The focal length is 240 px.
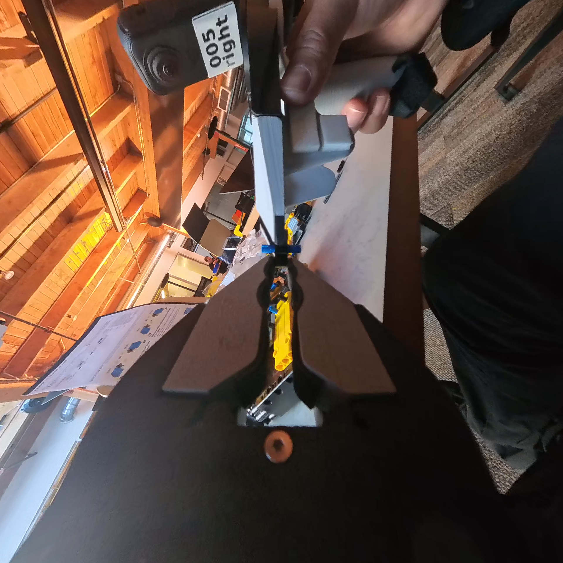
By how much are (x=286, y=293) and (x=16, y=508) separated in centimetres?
702.8

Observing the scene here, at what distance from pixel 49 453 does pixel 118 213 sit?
4.812 meters

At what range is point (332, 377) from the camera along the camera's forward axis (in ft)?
0.222

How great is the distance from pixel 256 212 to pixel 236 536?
869mm

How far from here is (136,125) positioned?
4501 mm

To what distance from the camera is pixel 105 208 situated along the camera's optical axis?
446.2cm

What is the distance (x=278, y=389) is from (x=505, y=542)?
0.477 feet

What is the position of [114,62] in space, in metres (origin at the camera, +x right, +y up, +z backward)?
(-2.574, 3.368, -3.634)

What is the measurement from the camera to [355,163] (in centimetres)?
28.6

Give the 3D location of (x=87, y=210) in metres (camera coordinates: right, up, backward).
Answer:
(-3.583, 1.319, -4.363)

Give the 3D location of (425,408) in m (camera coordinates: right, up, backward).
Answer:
(0.037, -0.032, -0.061)

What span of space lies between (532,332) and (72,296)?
6.363 metres

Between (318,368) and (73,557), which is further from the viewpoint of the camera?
(318,368)

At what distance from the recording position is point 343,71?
154 millimetres

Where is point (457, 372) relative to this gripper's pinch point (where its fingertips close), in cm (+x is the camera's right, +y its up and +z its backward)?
(33.2, -18.7, -29.4)

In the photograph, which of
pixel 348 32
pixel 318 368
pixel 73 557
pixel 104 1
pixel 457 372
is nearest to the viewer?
pixel 73 557

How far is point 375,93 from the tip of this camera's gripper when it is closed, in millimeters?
128

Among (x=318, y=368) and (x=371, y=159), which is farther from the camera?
(x=371, y=159)

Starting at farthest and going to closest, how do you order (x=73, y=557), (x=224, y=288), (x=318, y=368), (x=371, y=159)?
(x=371, y=159) > (x=224, y=288) > (x=318, y=368) > (x=73, y=557)

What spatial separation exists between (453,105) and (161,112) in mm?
4753

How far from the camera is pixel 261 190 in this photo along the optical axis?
13.3cm

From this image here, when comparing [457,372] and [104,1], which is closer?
[457,372]

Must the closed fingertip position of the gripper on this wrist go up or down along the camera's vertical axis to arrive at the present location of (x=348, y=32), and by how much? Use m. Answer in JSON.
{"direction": "up", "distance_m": 0.123}

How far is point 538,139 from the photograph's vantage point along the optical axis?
77.3 centimetres

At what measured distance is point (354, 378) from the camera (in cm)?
6.8

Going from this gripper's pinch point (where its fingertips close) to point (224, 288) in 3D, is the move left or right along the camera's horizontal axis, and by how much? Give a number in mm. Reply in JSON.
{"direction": "left", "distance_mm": 25}

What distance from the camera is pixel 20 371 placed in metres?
3.984
